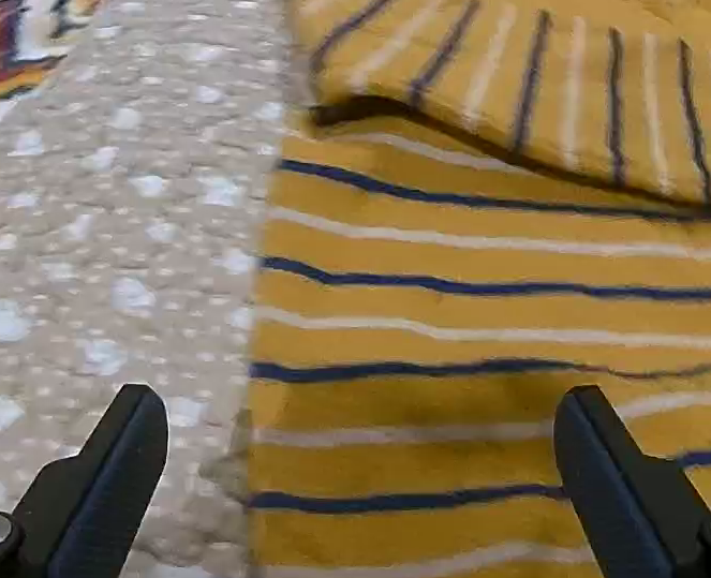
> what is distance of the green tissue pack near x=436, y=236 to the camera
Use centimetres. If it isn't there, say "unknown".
unknown
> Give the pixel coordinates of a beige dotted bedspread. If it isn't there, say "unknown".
x=112, y=189
